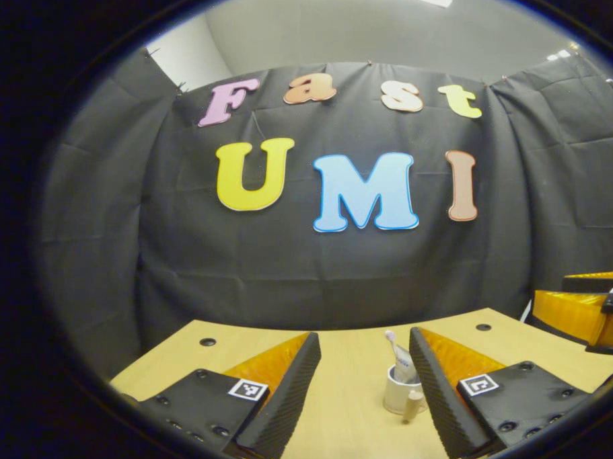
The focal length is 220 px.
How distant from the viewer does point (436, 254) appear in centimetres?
63.6

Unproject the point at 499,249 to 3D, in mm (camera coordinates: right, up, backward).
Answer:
(687, -79, -542)

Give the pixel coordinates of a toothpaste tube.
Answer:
(404, 363)

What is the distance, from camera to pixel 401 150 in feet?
2.11

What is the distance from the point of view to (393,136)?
65.1 centimetres

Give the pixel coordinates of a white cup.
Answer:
[397, 394]

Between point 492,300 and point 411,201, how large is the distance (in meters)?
0.56

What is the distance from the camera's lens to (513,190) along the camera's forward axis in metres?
0.52

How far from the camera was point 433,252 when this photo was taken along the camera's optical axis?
0.64 m

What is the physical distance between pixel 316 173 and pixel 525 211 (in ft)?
2.69

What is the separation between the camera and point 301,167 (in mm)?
683

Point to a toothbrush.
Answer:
(390, 336)

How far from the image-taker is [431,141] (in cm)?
62.4

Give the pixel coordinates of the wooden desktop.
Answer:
[348,404]

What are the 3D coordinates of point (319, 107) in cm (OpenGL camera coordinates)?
(1.9, 50.8, -67.9)

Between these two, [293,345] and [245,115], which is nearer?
[293,345]

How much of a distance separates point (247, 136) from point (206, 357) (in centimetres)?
82.1

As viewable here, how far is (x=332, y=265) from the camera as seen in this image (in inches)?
26.47

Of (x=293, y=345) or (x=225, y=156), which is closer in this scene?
(x=293, y=345)

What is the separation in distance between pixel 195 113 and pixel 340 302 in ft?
3.55
